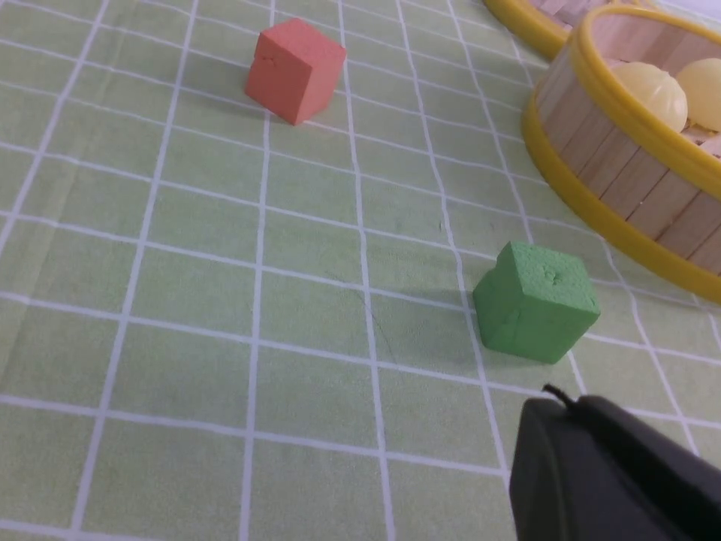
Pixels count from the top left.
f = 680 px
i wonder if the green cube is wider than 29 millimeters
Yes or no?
yes
